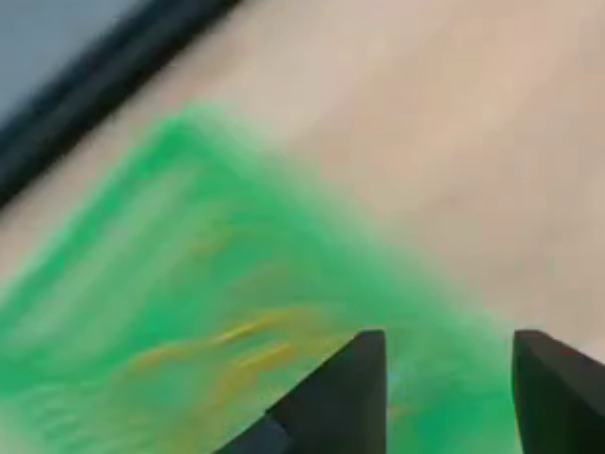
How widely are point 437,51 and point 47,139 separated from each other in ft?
0.530

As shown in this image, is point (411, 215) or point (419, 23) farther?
point (419, 23)

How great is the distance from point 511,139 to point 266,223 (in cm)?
10.0

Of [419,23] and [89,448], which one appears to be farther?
[419,23]

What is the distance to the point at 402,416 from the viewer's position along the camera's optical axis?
0.741 ft

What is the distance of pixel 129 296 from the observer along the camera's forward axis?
0.247 metres

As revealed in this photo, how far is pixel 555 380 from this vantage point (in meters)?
0.081

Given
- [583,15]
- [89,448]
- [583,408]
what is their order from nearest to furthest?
1. [583,408]
2. [89,448]
3. [583,15]

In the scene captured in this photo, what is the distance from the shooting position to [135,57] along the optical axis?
0.918 ft

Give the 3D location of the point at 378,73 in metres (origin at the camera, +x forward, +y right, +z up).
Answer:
(0.265, 0.032, 0.062)

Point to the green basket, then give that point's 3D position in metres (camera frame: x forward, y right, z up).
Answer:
(206, 332), at (0.249, -0.035, -0.040)

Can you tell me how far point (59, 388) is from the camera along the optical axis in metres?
0.227

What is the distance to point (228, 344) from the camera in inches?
9.68

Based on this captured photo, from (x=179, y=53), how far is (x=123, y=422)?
152mm

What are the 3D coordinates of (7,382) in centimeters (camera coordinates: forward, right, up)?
(21.3, -9.0, -4.9)

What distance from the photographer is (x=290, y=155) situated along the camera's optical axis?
26.2 centimetres

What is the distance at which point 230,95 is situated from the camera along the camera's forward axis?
10.85 inches

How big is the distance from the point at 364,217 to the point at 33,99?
14.6 centimetres
